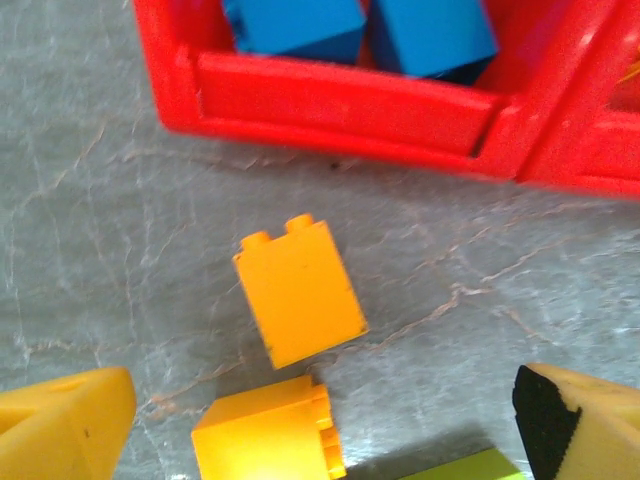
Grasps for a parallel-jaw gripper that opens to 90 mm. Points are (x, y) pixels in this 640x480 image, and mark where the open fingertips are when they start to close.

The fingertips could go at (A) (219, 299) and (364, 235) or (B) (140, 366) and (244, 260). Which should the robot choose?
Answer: A

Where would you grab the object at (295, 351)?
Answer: [[232, 312], [366, 257]]

